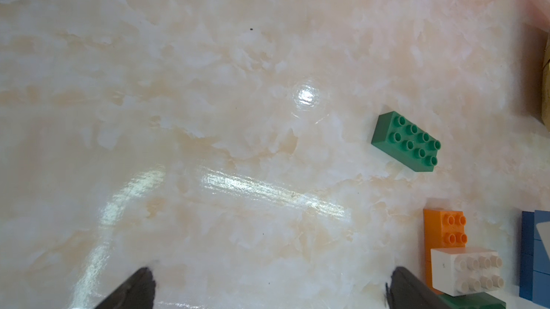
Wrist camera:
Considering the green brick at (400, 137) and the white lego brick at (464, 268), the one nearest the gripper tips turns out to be the green brick.
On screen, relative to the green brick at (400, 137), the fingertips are lower.
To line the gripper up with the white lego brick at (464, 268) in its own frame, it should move 16.8 cm right and 10.7 cm down.
